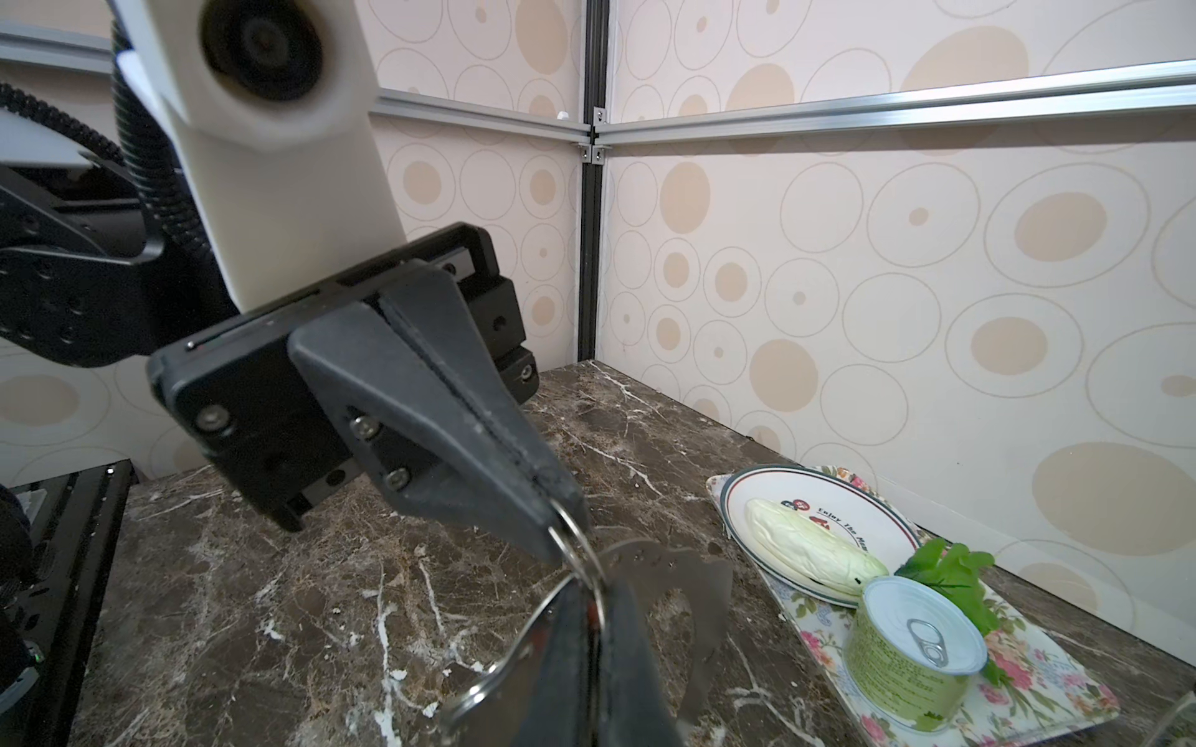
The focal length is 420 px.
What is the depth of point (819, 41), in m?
0.506
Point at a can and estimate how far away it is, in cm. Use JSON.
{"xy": [915, 652], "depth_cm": 28.7}
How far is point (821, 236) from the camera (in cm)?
55.4
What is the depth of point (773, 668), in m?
0.336
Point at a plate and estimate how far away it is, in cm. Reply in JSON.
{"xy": [857, 517], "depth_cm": 47.8}
